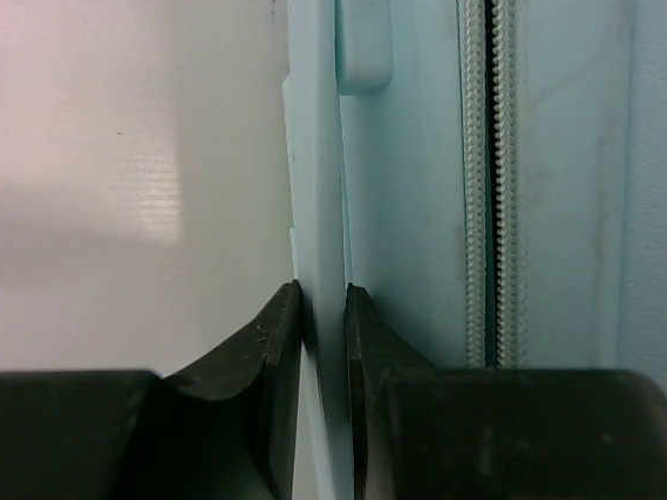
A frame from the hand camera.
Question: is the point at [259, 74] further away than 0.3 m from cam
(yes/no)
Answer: No

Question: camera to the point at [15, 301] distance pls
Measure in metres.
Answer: 0.157 m

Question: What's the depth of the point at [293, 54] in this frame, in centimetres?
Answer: 12.2 cm

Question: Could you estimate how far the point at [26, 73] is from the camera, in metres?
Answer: 0.151 m

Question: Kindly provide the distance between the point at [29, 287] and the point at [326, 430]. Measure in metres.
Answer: 0.111 m

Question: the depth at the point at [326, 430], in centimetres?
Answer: 13.4 cm

